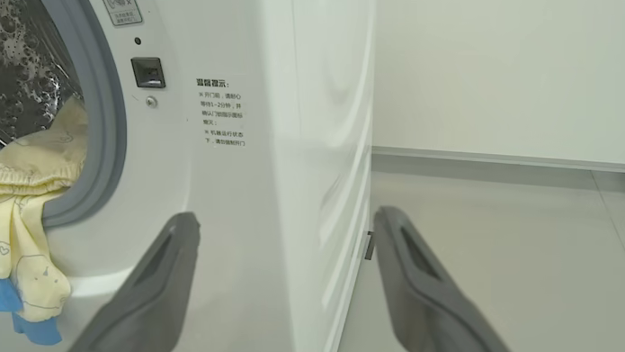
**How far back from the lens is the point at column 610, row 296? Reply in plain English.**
Estimated at 71.7 centimeters.

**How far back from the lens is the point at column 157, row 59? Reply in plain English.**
Estimated at 29.8 centimeters.

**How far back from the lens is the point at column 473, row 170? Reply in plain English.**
Estimated at 102.4 centimeters.

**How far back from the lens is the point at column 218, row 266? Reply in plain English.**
Estimated at 36.8 centimeters.

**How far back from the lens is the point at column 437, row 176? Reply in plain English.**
Estimated at 100.6 centimeters.

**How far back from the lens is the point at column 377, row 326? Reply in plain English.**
Estimated at 68.6 centimeters.

